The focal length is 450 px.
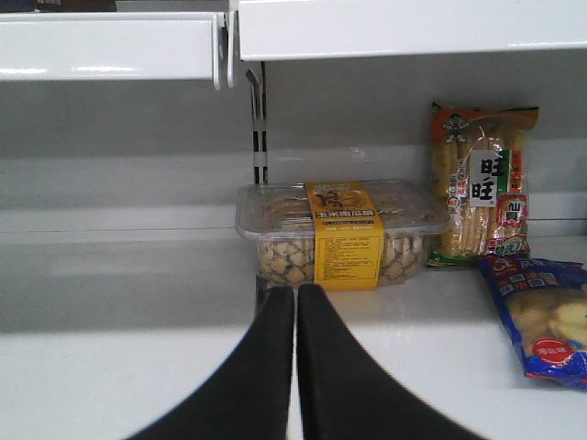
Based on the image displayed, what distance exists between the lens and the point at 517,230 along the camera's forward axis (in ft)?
1.83

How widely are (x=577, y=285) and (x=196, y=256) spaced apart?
0.44 m

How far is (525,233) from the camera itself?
1.837 ft

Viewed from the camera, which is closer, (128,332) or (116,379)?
(116,379)

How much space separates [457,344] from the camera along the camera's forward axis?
0.43m

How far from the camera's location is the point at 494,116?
1.835 ft

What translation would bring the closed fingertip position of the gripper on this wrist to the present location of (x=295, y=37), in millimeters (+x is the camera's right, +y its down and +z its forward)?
(1, -108, 86)

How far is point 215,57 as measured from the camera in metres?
0.21

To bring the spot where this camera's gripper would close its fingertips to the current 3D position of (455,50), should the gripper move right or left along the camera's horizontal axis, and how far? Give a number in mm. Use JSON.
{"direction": "right", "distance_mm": 75}

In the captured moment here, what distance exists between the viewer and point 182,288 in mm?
535

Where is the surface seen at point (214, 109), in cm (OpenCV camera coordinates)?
(-10.1, -12.4, 57.8)

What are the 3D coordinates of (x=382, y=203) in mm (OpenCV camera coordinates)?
(104, -2, 520)

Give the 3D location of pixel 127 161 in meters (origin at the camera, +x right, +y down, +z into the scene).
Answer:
(-0.221, -0.058, 0.600)

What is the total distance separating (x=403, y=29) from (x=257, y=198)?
372 mm

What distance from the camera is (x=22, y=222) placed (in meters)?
0.63

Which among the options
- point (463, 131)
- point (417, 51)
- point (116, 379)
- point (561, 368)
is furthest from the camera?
point (463, 131)

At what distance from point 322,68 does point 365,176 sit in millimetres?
157

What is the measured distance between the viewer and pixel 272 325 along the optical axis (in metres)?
0.09

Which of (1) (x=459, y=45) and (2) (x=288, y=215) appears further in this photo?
(2) (x=288, y=215)

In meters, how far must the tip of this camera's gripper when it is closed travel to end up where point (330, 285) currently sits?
0.39

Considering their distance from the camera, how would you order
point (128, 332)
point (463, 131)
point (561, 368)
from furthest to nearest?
point (463, 131)
point (128, 332)
point (561, 368)

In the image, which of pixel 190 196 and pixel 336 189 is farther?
pixel 190 196

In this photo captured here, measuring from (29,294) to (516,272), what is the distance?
1.813 feet

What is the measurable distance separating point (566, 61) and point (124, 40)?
0.56 meters

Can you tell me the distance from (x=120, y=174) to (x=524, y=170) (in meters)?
0.52

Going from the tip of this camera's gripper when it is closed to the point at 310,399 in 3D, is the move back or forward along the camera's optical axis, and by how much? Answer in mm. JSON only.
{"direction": "back", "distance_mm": 43}

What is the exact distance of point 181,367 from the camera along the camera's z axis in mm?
415
